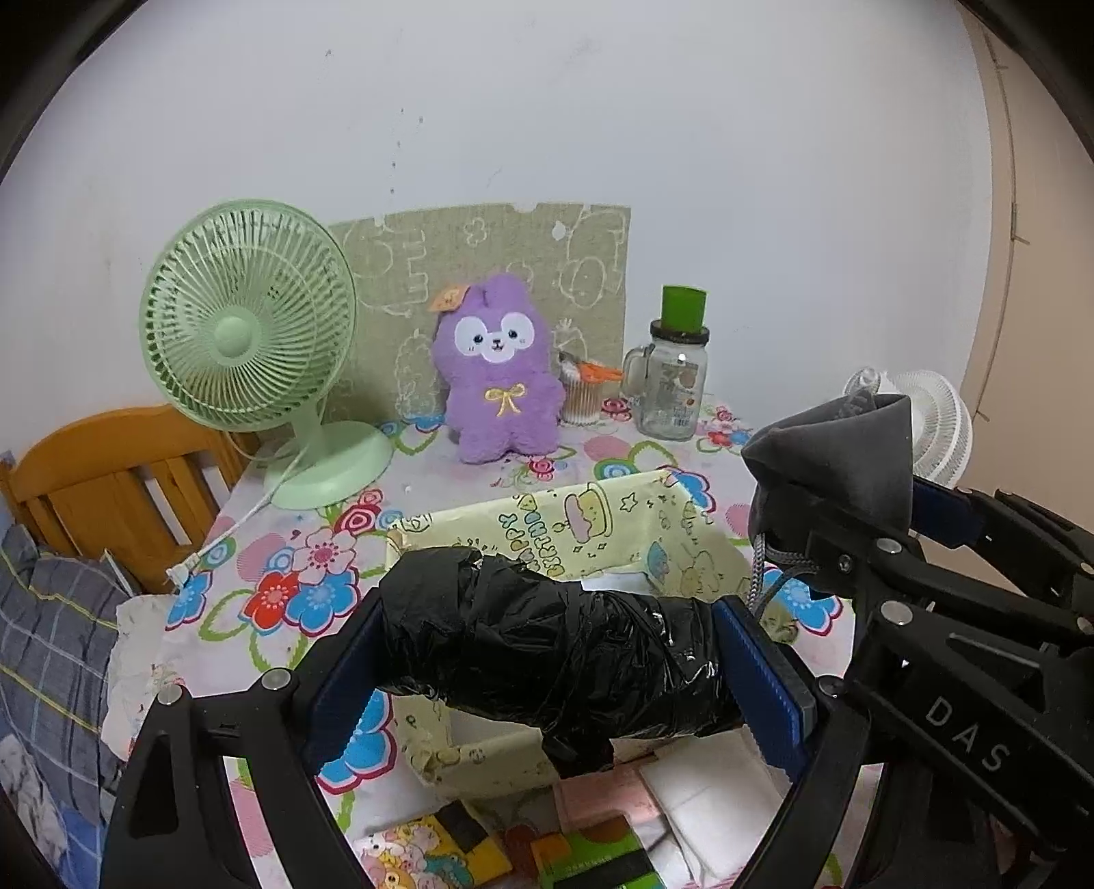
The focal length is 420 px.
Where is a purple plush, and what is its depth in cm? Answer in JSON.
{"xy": [491, 347], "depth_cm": 44.6}
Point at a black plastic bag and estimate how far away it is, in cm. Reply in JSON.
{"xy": [480, 634], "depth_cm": 9.2}
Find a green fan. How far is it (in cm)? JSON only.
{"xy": [248, 307], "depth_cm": 24.7}
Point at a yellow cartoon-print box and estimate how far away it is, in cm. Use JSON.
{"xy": [643, 523], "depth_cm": 30.4}
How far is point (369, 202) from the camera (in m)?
0.398
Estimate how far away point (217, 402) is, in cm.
28.2
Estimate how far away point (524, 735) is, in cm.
14.1
